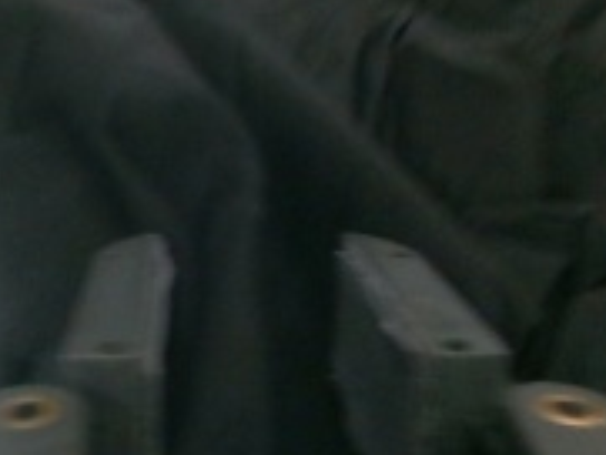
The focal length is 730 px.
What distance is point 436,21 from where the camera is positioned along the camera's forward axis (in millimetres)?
186

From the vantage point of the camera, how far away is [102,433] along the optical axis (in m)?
0.069

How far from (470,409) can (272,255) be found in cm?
6.4

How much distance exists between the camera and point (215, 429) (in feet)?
0.342

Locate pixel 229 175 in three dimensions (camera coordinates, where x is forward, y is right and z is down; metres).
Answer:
(0.139, -0.014, -0.010)

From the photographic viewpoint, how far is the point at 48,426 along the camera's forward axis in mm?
63

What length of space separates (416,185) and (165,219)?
0.171 feet

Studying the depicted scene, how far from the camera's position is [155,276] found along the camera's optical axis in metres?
0.089

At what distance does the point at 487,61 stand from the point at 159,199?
0.293ft

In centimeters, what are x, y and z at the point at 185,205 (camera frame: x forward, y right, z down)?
(13.3, -2.2, -0.4)

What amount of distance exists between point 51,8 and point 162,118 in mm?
38

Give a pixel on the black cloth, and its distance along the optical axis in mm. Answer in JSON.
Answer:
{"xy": [483, 51], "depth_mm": 181}

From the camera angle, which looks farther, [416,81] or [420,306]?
[416,81]

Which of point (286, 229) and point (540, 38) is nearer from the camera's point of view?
point (286, 229)

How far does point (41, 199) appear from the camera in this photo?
13.0cm

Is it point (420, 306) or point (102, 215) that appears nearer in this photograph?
point (420, 306)

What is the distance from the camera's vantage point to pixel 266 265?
133mm

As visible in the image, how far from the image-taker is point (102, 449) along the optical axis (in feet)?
0.226
